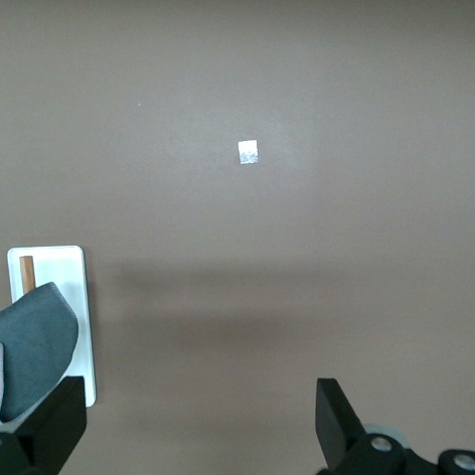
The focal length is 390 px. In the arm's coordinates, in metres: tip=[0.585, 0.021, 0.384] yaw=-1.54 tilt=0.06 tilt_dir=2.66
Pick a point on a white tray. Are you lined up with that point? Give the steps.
White tray: pixel (59, 264)
Going straight down, the gripper lands at: (227, 244)
Gap right in the image ≈ -0.238 m
Gap up in the image ≈ -0.024 m
Image right, in the arm's axes = (cos(yaw), sin(yaw)) = (cos(-1.54), sin(-1.54)) = (0.031, -1.000)
Image up, in the arm's axes = (-sin(yaw), cos(yaw)) = (1.000, 0.031)
Move = gap right · image right + gap up · image up = -0.238 · (0.031, -1.000) + (-0.024) · (1.000, 0.031) = (-0.031, 0.237) m
Target = tip + move = (0.585, 0.021) + (-0.031, 0.237) = (0.554, 0.258) m
Distance to move = √((-0.031)² + 0.237²) = 0.239 m
Lined up (within 0.02 m)? 0.239 ≥ 0.02, so no
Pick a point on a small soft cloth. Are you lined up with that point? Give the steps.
Small soft cloth: pixel (15, 356)
Going straight down, the gripper lands at: (227, 244)
Gap right in the image ≈ -0.240 m
Gap up in the image ≈ -0.106 m
Image right, in the arm's axes = (cos(yaw), sin(yaw)) = (cos(-1.54), sin(-1.54)) = (0.031, -1.000)
Image up, in the arm's axes = (-sin(yaw), cos(yaw)) = (1.000, 0.031)
Move = gap right · image right + gap up · image up = -0.240 · (0.031, -1.000) + (-0.106) · (1.000, 0.031) = (-0.113, 0.237) m
Target = tip + move = (0.585, 0.021) + (-0.113, 0.237) = (0.472, 0.258) m
Distance to move = √((-0.113)² + 0.237²) = 0.263 m
Lined up (within 0.02 m)? 0.263 ≥ 0.02, so no
